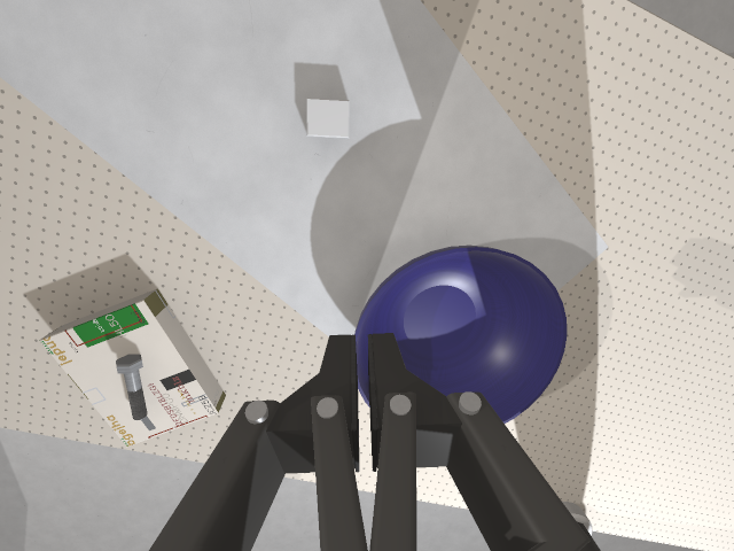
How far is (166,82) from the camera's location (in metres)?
0.274

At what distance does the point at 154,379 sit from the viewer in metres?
0.328

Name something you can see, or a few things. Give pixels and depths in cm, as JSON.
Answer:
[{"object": "block", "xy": [327, 117], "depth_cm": 27.5}, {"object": "box", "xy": [162, 373], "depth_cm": 32.7}, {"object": "bowl", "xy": [470, 325], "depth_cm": 36.8}, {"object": "bolt", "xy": [133, 383], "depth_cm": 31.2}]

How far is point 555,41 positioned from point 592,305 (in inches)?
10.17

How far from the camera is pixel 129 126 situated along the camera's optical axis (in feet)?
0.925

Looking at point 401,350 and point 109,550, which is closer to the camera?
point 401,350

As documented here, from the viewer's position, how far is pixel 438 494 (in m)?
0.453

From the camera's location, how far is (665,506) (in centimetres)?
50.4

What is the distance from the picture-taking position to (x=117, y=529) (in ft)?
5.291

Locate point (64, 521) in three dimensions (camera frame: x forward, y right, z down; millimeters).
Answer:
(1568, -1352, 1100)

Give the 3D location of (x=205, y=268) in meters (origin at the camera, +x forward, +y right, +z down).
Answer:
(0.326, -0.150, -0.007)

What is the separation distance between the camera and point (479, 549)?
6.220 ft

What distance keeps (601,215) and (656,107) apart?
101 mm

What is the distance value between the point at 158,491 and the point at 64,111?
1.822 m

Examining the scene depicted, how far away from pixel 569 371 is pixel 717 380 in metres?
0.200

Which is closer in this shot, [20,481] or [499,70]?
[499,70]

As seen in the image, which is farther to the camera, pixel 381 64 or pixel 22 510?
pixel 22 510

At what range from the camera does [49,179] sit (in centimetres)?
29.0
